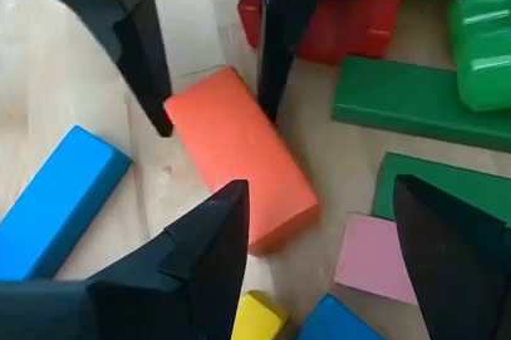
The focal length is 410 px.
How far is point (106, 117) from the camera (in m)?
0.18
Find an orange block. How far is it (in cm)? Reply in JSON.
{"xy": [224, 128], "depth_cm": 13.8}
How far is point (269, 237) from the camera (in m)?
0.13
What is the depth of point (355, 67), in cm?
15.7
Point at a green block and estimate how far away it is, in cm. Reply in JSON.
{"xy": [394, 97], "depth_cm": 15.0}
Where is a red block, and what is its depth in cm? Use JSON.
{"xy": [353, 21], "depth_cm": 15.3}
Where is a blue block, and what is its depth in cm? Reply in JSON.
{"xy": [23, 254], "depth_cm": 14.5}
